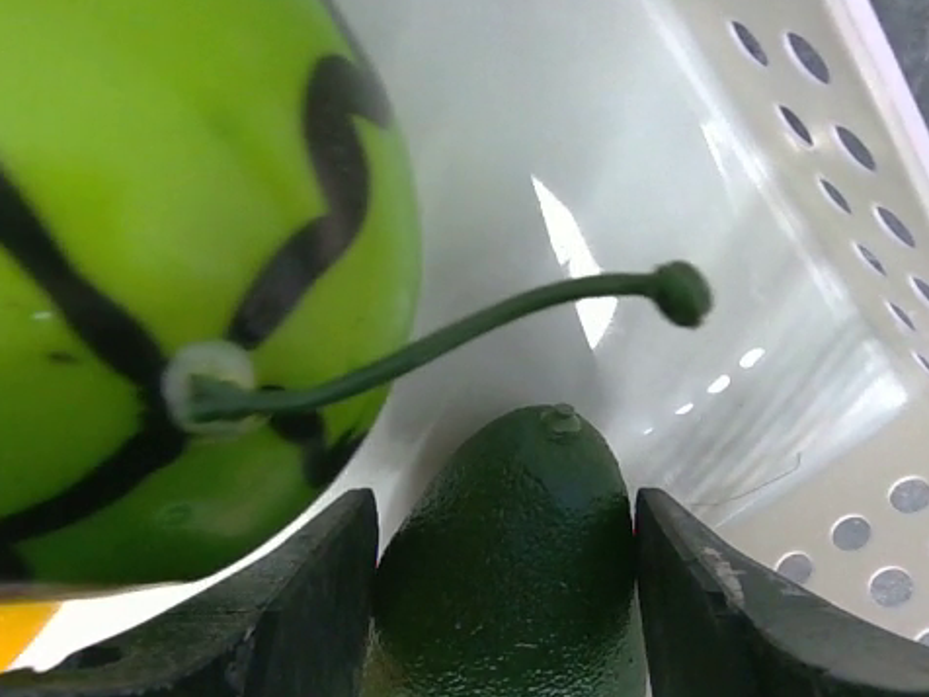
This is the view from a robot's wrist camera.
What left-right shift would put the TCP in line with the white basket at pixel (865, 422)?
(A) left: 0.08 meters
(B) right: 0.08 meters
=> (B)
How far ahead along the tool axis is the white basket from the TCP?
(A) 0.08 meters
(B) 0.03 meters
(C) 0.04 meters
(D) 0.05 meters
=> (B)
How far must the fingertips go to be at the avocado?
(A) 0.04 meters
(B) 0.02 meters
=> (A)
